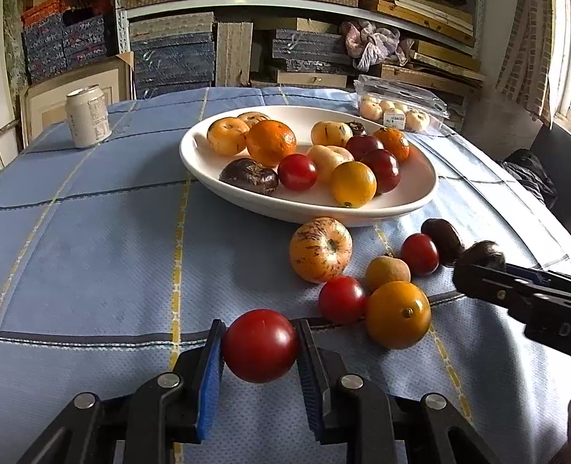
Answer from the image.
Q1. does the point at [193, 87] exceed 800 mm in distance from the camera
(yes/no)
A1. yes

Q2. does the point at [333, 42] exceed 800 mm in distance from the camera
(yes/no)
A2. yes

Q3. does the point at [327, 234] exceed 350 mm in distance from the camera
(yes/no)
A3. no

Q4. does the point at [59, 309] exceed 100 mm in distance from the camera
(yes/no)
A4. yes

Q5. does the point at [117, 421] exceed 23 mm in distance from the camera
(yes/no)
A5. yes

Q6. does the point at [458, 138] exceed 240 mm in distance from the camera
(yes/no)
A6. yes

